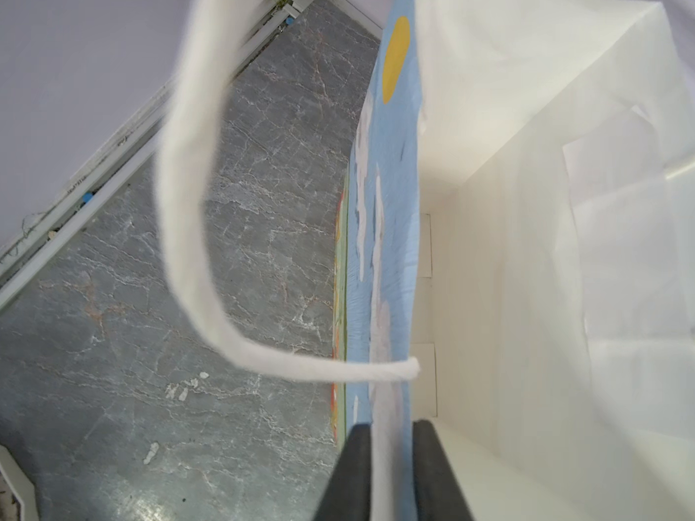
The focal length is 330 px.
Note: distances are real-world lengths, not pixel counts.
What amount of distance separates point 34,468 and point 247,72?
39.3 centimetres

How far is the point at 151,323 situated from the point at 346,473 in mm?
316

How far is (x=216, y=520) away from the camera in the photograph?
31.0 cm

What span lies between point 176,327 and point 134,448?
0.098 metres

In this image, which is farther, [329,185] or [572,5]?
[329,185]

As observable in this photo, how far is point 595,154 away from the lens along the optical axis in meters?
0.142

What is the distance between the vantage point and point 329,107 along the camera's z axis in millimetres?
396

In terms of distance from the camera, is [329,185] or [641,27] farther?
[329,185]

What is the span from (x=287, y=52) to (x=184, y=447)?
1.323 feet

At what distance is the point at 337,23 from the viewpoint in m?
0.418

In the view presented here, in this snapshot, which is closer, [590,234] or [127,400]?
[590,234]

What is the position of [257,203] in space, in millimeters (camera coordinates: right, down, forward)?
(-92, -57, 365)

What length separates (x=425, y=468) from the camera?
0.239 ft

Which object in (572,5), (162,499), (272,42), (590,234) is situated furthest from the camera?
(272,42)

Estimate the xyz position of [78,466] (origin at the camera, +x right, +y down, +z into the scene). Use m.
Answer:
(-0.220, 0.159, 0.308)

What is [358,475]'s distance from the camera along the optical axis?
0.238 ft

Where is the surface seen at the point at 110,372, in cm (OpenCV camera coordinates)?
(-20.6, 9.2, 32.3)

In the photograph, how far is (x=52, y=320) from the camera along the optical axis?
326 mm

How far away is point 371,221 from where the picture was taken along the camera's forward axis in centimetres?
13.7

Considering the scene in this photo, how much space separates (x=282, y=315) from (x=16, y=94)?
0.273 m

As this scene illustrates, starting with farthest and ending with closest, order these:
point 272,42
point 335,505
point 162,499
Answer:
point 272,42
point 162,499
point 335,505

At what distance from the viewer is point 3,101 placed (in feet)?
0.972

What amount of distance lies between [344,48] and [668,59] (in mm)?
369
